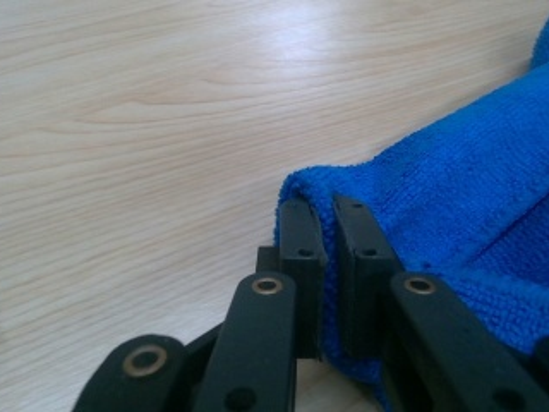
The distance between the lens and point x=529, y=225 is 0.097 meters.
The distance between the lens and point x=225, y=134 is 0.147 meters.
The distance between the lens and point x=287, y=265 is 0.076 meters.
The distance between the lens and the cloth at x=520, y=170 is 0.098 meters.
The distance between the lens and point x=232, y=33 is 0.180 meters.
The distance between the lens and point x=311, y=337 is 0.077 meters.
